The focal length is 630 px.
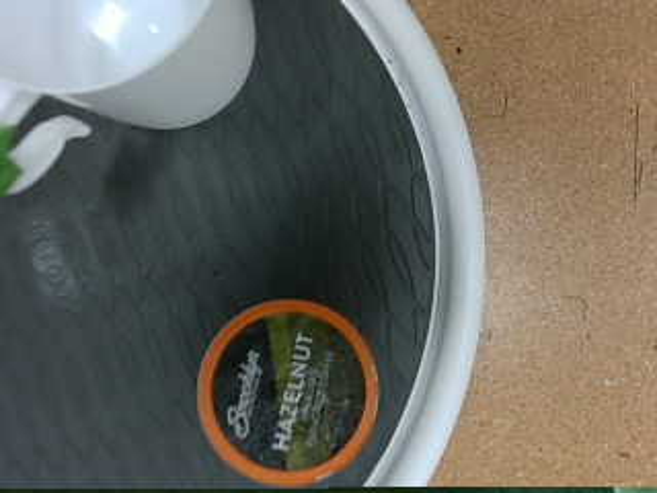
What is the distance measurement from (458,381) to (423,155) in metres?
0.078

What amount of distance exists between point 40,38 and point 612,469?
0.391m

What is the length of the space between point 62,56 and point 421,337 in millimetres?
150

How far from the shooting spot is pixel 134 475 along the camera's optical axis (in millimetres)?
223

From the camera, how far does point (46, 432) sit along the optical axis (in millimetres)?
223

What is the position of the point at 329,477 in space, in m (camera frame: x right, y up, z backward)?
(-0.003, -0.080, -0.219)

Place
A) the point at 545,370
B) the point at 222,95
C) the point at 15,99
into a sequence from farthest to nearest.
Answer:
the point at 545,370 → the point at 222,95 → the point at 15,99

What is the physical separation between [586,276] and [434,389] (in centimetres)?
22.5

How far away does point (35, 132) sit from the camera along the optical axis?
18.1cm

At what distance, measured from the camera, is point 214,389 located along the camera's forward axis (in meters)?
0.176

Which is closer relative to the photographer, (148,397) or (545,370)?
(148,397)

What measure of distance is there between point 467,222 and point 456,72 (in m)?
0.216

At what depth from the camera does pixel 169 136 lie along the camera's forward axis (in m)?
0.223

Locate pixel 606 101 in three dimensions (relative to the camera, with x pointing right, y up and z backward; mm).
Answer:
(169, 91, -401)

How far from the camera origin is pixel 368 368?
0.580 feet

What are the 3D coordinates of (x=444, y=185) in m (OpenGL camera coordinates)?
(0.036, 0.021, -0.216)

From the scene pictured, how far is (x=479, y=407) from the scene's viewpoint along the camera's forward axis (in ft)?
1.299

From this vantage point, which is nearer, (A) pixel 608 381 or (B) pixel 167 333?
(B) pixel 167 333

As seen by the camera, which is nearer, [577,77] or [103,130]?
[103,130]

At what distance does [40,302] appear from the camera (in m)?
0.223

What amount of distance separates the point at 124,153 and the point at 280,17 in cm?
7.3

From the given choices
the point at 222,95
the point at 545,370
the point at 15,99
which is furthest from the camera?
the point at 545,370

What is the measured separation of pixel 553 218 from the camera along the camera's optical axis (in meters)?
0.398
